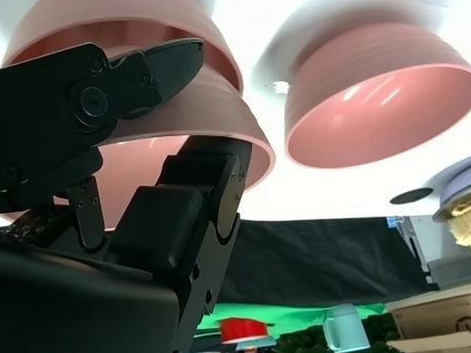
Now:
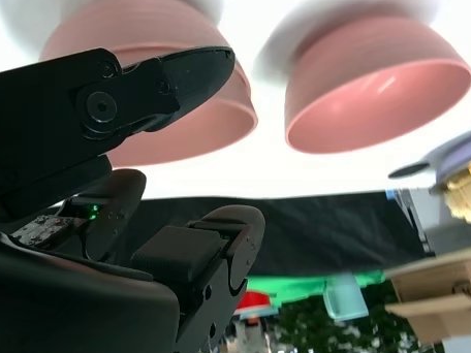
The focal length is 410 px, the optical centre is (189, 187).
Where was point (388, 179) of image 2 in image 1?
[390, 204]
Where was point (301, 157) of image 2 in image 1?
[301, 173]
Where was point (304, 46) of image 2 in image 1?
[305, 54]
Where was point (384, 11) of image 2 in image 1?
[388, 19]
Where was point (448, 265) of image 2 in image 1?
[451, 300]
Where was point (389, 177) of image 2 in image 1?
[391, 202]
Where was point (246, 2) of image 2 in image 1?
[245, 2]
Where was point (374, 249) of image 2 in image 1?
[376, 279]
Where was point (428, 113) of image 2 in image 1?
[434, 126]
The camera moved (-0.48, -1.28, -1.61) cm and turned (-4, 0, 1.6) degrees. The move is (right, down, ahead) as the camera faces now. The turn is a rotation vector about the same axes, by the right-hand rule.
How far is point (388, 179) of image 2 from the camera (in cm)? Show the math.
In image 1: (390, 204)
Lens distortion: small
Corrected for the turn = (390, 204) rotated by (4, 0, -1.6) degrees = (390, 170)
Parallax in y = 170 - 179 = -9 px, too small to triangulate
Estimated depth ≈ 62.3 cm
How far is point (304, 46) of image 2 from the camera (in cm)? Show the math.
In image 1: (305, 54)
Lens distortion: small
Corrected for the turn = (305, 54) rotated by (4, 0, -1.6) degrees = (304, 18)
Parallax in y = 18 - 46 = -28 px
Pixels from centre = 18 - 187 = -169 px
Depth = (focal length × move down - pixels from centre × move ahead) / parallax = (410 × (-1.28) - (-169) × (-1.61)) / (-28) = (-524.8 - 272.09) / (-28) = -796.89 / (-28) = 28.5 cm
